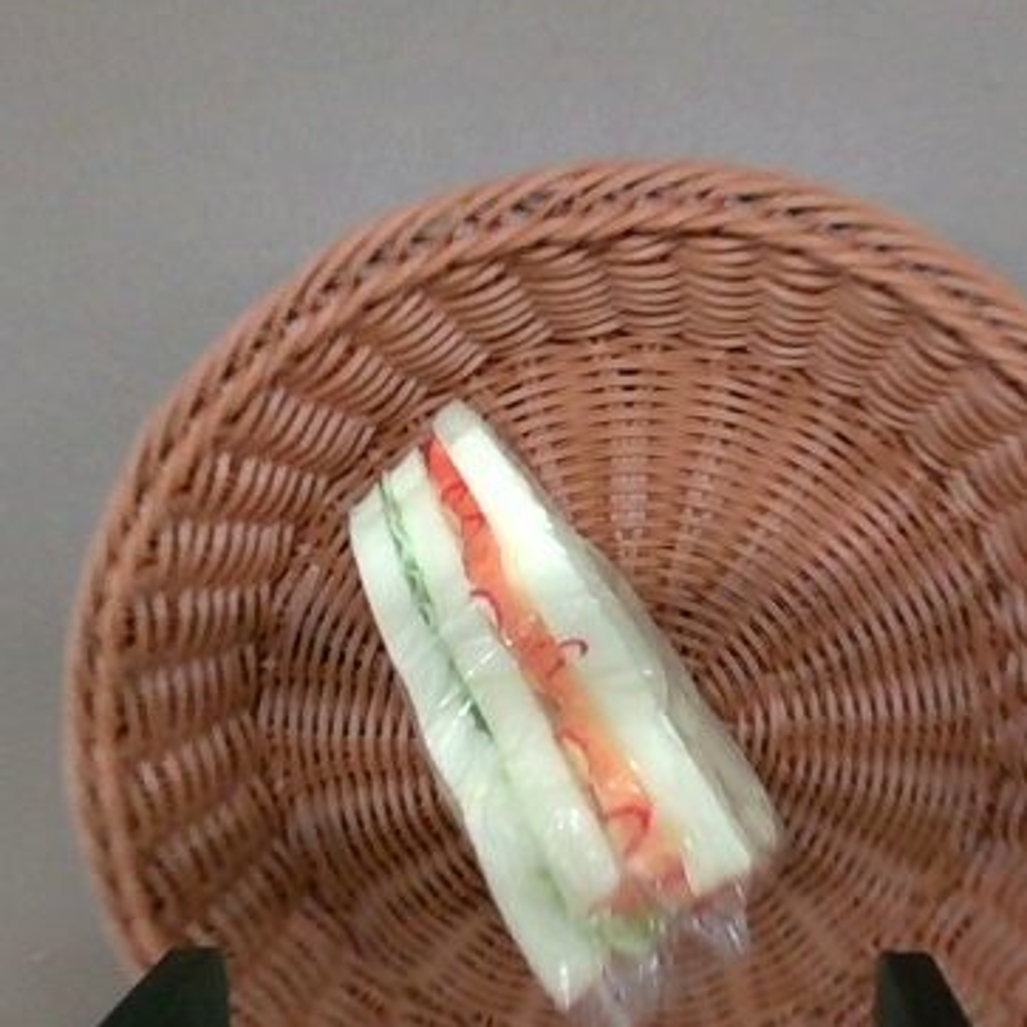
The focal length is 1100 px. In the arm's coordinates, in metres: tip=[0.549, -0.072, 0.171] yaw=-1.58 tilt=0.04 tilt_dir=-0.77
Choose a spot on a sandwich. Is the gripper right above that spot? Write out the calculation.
Sandwich: pixel (547, 714)
Going straight down, the gripper lands at: (570, 859)
Gap right in the picture: about -0.005 m
Gap up in the picture: about 0.024 m
Picture right, in the arm's axes = (cos(yaw), sin(yaw)) = (cos(-1.58), sin(-1.58)) = (-0.009, -1.000)
Picture up, in the arm's axes = (-sin(yaw), cos(yaw)) = (1.000, -0.009)
Move = gap right * picture right + gap up * picture up = -0.005 * (-0.009, -1.000) + 0.024 * (1.000, -0.009) = (0.024, 0.005) m
Target = tip + move = (0.549, -0.072) + (0.024, 0.005) = (0.573, -0.067) m
Length of the move = sqrt(0.024^2 + 0.005^2) = 0.025 m
Lined up (within 0.02 m)? 0.025 >= 0.02, so no
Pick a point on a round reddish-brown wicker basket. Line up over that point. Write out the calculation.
Round reddish-brown wicker basket: pixel (971, 490)
Going straight down, the gripper lands at: (570, 859)
Gap right in the picture: about 0.109 m
Gap up in the picture: about 0.067 m
Picture right, in the arm's axes = (cos(yaw), sin(yaw)) = (cos(-1.58), sin(-1.58)) = (-0.009, -1.000)
Picture up, in the arm's axes = (-sin(yaw), cos(yaw)) = (1.000, -0.009)
Move = gap right * picture right + gap up * picture up = 0.109 * (-0.009, -1.000) + 0.067 * (1.000, -0.009) = (0.066, -0.110) m
Target = tip + move = (0.549, -0.072) + (0.066, -0.110) = (0.615, -0.182) m
Length of the move = sqrt(0.066^2 + (-0.110)^2) = 0.128 m
Lined up before moving (within 0.02 m)? 0.128 >= 0.02, so no
